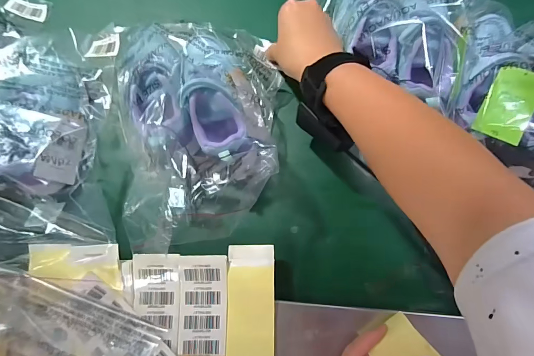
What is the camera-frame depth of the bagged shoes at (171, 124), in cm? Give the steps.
Edge pixels: (169, 22), (168, 251)
True size parallel to the image plane ≈ 26.2 cm
Size in the image = √((169 - 168)² + (251 - 22)²) = 229 px
Focal length ≈ 320 px
Distance = focal length · true size / size in the image = 320 · 26.2 / 229 = 36.6 cm
